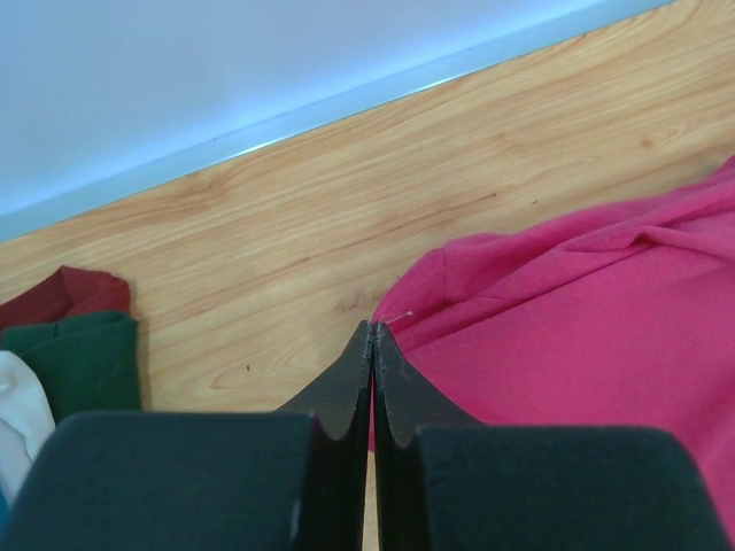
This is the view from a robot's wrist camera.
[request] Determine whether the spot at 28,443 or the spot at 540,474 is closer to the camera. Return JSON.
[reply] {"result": "spot at 540,474"}
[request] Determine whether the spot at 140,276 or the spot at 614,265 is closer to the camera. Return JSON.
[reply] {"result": "spot at 614,265"}
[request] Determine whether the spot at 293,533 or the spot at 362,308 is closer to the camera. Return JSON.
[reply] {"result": "spot at 293,533"}
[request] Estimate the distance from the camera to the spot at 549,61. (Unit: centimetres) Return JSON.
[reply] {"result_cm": 31.1}
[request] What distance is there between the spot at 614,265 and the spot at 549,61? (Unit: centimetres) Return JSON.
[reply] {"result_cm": 18.1}
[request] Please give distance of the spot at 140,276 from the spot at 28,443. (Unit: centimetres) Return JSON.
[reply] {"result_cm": 12.2}
